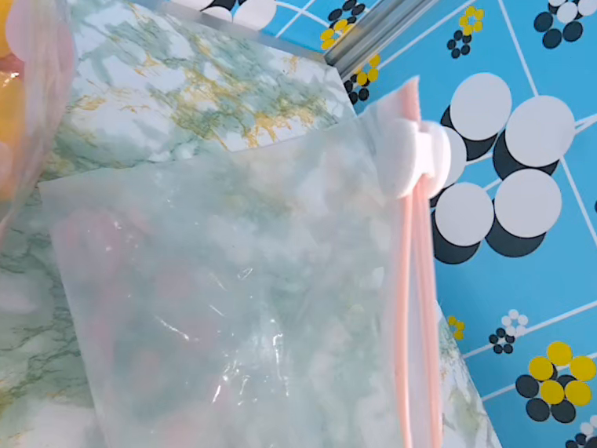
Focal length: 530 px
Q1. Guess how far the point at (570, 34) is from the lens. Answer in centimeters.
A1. 63.0

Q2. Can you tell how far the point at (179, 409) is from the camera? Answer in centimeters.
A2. 33.6

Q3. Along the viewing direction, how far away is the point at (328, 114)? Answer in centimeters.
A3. 68.6

